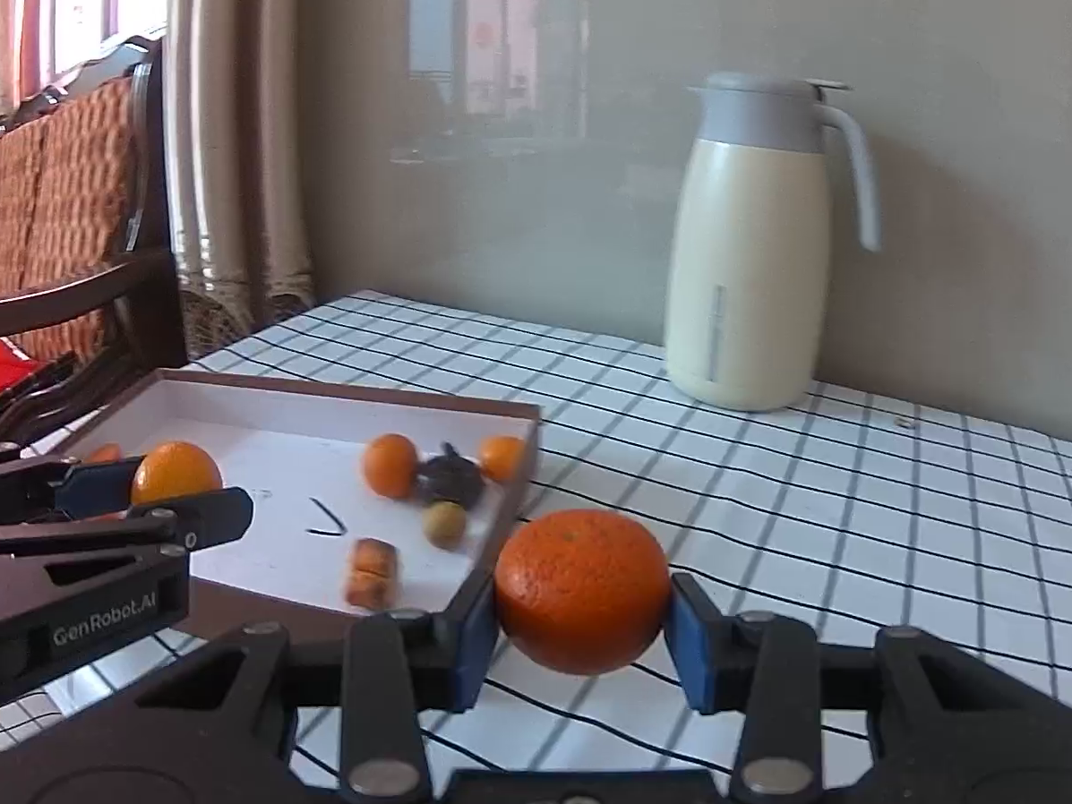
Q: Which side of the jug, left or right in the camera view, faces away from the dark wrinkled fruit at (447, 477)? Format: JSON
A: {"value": "right"}
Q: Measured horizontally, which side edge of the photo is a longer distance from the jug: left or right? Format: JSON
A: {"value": "left"}
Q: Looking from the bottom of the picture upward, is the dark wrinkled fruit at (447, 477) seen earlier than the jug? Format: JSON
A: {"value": "yes"}
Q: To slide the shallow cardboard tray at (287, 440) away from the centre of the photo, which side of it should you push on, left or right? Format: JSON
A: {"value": "right"}
